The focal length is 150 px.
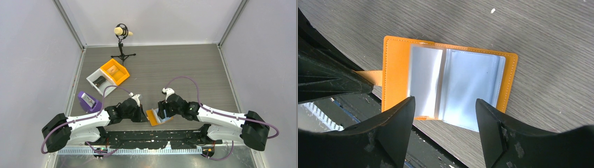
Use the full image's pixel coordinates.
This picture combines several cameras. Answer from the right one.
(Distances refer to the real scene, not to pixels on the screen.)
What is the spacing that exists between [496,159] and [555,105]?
0.394 feet

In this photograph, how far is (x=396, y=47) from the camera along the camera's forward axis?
16.5 centimetres

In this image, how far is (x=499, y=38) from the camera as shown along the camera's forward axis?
17.1 cm

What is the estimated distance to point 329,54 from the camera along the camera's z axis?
149 mm

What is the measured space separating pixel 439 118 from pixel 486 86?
69 millimetres

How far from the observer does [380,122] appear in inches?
3.31

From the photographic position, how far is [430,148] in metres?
0.232

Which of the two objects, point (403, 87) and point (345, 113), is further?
point (345, 113)

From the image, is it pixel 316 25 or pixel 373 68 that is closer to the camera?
pixel 373 68

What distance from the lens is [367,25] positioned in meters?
0.229

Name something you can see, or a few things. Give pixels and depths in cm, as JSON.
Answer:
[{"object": "table", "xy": [542, 35], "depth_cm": 15.7}, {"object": "card holder", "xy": [472, 80], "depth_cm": 16.8}]

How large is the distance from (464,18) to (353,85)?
0.490 ft

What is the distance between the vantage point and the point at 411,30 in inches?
8.10

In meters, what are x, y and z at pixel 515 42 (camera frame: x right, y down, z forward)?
(0.075, -0.047, 0.166)

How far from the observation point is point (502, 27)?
0.550ft

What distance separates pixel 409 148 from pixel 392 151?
168mm

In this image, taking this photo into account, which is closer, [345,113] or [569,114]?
[569,114]

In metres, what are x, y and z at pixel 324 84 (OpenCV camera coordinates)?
(-0.126, -0.001, 0.154)
